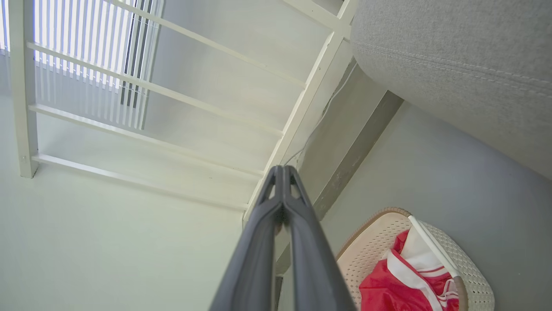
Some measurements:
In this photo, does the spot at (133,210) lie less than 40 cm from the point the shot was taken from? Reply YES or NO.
NO.
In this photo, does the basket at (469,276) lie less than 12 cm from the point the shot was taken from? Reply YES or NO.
NO.
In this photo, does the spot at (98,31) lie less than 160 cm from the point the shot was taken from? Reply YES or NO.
YES.
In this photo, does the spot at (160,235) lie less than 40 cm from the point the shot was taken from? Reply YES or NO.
NO.
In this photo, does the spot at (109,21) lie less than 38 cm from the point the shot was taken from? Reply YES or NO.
NO.
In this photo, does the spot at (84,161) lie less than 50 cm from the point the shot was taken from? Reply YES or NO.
NO.
